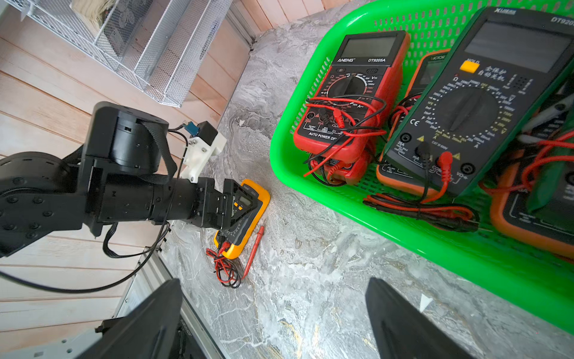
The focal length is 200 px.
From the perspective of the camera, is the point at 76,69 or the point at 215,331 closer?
the point at 215,331

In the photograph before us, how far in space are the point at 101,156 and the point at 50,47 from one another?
0.424m

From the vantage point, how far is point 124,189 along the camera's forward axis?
0.212 m

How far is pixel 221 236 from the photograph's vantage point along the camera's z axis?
397mm

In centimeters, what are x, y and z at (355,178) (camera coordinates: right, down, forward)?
(10.4, 0.2, 26.3)

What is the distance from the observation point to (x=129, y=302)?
22.62 inches

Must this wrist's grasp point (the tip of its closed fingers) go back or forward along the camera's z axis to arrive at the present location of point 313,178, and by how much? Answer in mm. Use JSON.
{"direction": "forward", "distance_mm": 178}

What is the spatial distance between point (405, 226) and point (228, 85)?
2.166 feet

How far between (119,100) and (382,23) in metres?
0.585

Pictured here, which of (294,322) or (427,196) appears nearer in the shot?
(427,196)

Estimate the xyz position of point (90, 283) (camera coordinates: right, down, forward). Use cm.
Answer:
(-50.2, 27.0, 54.3)

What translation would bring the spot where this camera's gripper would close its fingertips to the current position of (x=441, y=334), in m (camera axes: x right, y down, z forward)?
(0.052, -0.004, -0.032)

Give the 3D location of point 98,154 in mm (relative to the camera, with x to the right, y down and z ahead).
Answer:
(-171, -20, 194)

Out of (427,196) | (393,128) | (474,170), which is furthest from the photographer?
(393,128)

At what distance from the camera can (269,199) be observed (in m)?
0.393

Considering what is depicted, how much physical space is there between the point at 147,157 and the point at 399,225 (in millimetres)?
258

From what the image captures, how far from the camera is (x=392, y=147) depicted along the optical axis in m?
0.210

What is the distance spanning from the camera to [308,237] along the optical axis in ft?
1.069

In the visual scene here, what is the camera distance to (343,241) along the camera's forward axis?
0.293 m

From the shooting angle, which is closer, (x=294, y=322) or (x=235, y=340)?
(x=294, y=322)

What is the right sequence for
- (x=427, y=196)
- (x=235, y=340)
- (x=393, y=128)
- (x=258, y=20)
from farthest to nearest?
(x=258, y=20)
(x=235, y=340)
(x=393, y=128)
(x=427, y=196)

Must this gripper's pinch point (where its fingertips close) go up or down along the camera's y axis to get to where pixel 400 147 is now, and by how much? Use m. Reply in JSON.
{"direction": "up", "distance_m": 0.079}

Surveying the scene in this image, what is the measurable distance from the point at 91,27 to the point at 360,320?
60.7cm

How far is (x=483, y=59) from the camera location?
0.189 m

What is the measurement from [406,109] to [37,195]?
0.382 metres

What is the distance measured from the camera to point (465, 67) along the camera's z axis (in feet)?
0.633

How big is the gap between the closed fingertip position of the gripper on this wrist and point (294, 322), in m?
0.252
